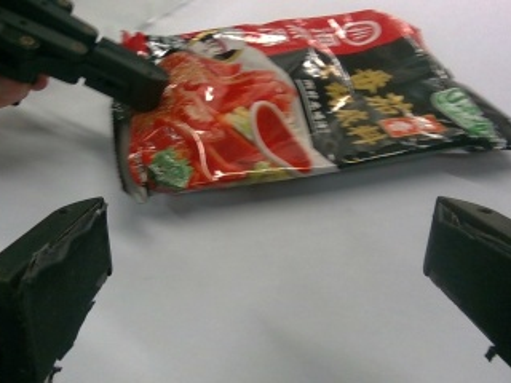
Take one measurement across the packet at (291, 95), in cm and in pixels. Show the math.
Actual size ≈ 20.7 cm
Edge pixels: (114, 119), (449, 74)
Apparent size = sqrt((449 - 114)^2 + (119 - 74)^2) = 338 px
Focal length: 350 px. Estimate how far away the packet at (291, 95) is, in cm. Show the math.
Depth = focal length * actual size / apparent size = 350 * 20.7 / 338 = 21.4 cm
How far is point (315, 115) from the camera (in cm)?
19.9
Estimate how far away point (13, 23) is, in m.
0.15
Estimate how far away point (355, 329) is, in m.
0.15
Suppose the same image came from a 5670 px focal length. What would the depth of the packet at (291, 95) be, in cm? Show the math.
Depth = focal length * actual size / apparent size = 5670 * 20.7 / 338 = 347.2 cm
